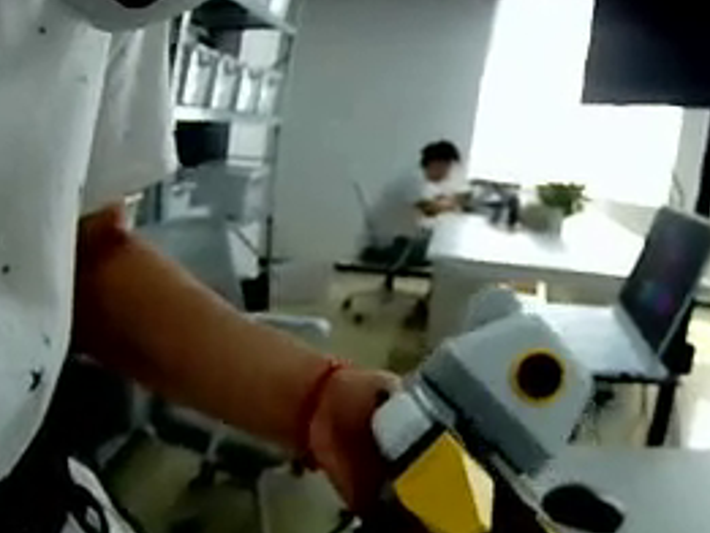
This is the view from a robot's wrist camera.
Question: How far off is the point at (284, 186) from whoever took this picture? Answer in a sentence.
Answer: The point at (284, 186) has a depth from the camera of 454.7 cm.

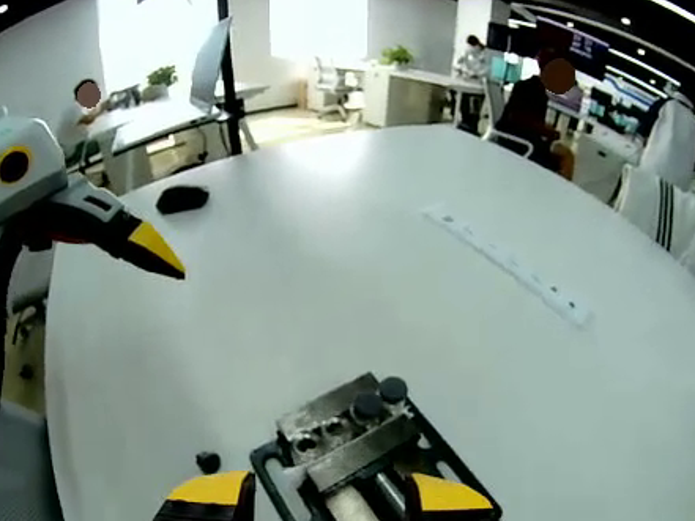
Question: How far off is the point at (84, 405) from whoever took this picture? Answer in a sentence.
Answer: The point at (84, 405) has a depth from the camera of 22.6 cm.

